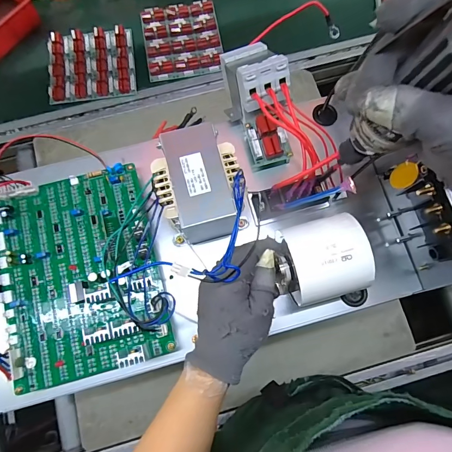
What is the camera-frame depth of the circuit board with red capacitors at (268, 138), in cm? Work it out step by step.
Edges: (260, 113), (273, 167)
Actual span across the view ≈ 6.4 cm
Span in pixels = √((273 - 260)² + (167 - 113)²) = 56 px
Focal length ≈ 330 px
Distance from the camera = focal length × actual span / span in pixels = 330 × 6.4 / 56 = 37.7 cm
